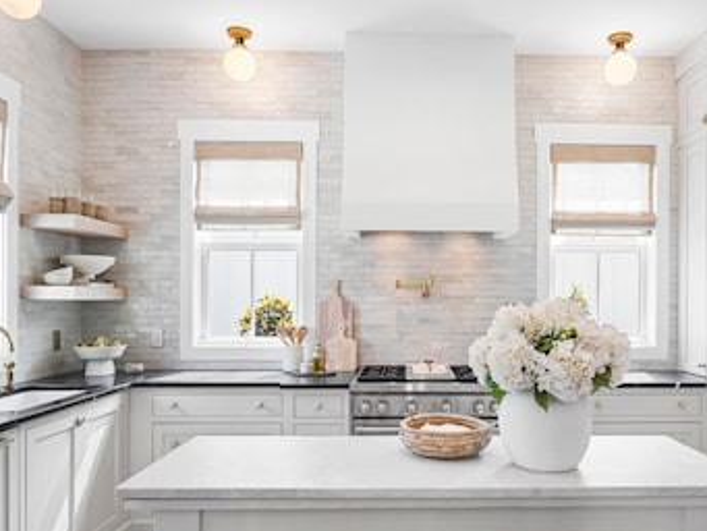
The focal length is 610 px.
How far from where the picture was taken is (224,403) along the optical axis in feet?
11.7

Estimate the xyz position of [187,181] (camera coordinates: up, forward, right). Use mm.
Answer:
(549, 4312, -1085)

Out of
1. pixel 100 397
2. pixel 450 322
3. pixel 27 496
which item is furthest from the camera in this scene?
pixel 450 322

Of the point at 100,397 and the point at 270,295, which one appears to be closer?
the point at 100,397

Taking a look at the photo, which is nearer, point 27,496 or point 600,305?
point 27,496

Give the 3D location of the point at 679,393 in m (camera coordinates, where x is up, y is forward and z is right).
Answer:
(-0.75, 3.33, 1.93)

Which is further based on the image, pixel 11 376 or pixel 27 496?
pixel 11 376

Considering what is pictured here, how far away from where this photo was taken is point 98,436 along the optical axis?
10.8 ft

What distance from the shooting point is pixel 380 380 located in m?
3.55

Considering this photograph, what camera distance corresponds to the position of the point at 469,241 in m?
4.13

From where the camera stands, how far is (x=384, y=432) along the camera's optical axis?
3363 mm

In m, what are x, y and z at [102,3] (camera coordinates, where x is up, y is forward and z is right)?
(1.47, 3.77, -1.39)

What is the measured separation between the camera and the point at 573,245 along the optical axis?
4150mm

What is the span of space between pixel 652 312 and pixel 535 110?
5.31 ft

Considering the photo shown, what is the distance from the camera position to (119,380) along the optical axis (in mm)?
3754

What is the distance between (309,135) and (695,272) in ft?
8.90

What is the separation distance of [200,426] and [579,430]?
101 inches

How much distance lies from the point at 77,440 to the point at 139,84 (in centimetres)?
244

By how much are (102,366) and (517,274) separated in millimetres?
2698

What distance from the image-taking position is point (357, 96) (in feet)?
12.6

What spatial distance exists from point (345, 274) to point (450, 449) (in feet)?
8.37

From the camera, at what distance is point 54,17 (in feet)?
13.0

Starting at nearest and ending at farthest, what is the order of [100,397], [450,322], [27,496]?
[27,496], [100,397], [450,322]
